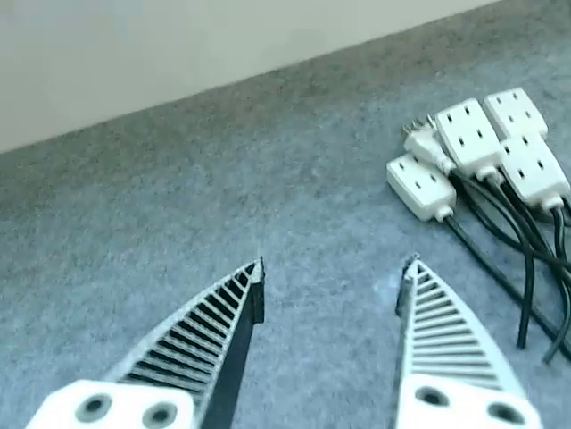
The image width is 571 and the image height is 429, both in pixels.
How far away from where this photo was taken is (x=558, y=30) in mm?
364

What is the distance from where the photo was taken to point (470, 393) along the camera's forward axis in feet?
0.24

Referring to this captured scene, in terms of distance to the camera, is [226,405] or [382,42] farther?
[382,42]

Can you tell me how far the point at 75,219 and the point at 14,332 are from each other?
0.12 metres

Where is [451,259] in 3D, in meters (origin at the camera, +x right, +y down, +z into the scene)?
(0.106, 0.028, 0.257)

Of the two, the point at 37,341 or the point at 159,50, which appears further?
the point at 159,50

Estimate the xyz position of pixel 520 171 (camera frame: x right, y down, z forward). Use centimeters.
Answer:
(15.2, -2.8, 26.1)

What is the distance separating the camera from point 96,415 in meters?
0.07

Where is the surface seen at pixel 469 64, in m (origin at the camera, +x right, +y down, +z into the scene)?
(0.168, -0.137, 0.369)

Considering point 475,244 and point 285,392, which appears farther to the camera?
point 475,244

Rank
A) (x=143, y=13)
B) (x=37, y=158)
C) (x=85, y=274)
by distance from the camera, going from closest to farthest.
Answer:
(x=85, y=274), (x=143, y=13), (x=37, y=158)

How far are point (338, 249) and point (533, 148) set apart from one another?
0.14 metres

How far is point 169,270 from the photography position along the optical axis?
0.32 meters

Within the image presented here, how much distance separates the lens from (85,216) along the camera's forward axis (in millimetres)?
395

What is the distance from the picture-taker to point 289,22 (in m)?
0.43

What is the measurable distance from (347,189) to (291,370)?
0.470 feet

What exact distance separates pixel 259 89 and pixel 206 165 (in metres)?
0.12

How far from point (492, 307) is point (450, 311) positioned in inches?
6.24

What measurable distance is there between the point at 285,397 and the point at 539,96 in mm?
298

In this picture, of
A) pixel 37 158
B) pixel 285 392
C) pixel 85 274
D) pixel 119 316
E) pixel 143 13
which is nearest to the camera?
pixel 285 392

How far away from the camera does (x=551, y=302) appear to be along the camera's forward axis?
0.23m

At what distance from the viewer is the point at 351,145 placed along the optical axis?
34.9 cm

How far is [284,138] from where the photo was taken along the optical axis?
38.0 centimetres
